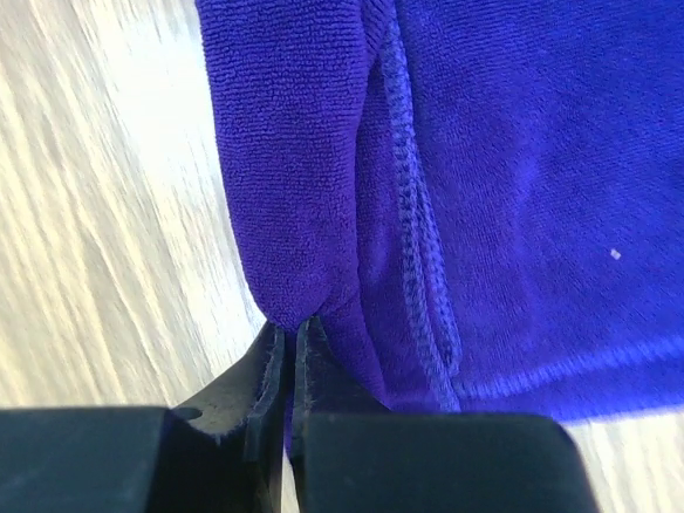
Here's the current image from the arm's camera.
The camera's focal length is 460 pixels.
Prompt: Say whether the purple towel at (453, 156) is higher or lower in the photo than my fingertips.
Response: higher

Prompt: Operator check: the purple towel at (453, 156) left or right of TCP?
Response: right

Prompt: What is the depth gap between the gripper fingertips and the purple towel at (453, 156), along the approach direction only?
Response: around 3.4 centimeters

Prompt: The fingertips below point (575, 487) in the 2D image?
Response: no

